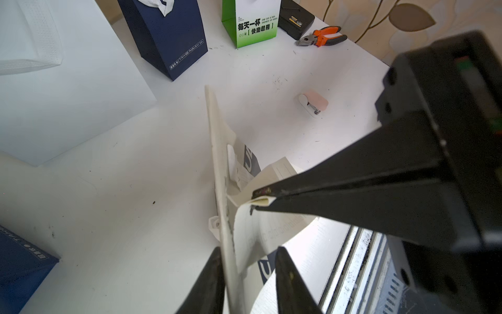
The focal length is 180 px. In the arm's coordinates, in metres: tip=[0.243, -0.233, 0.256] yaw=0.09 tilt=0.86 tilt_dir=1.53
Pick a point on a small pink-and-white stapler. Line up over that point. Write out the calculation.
Small pink-and-white stapler: pixel (314, 103)
Spot straight below the gripper: (247, 253)
Offset right in the image ≈ 0.189 m
Offset up in the image ≈ 0.282 m
Image right, in the arm's axes = (cos(yaw), sin(yaw)) = (cos(0.09), sin(0.09)) = (0.996, 0.090)
Image up, in the arm's axes = (-sin(yaw), cos(yaw)) = (-0.090, 0.996)
Move = offset right * image right + offset up * image up = 0.189 * (0.996, 0.090) + 0.282 * (-0.090, 0.996) = (0.163, 0.298) m
Goal = tip + move = (0.243, -0.233) + (0.163, 0.298) = (0.406, 0.065) m
Distance to move = sqrt(0.163^2 + 0.298^2) = 0.340 m
Lined up before the move (within 0.02 m)? 0.340 >= 0.02, so no
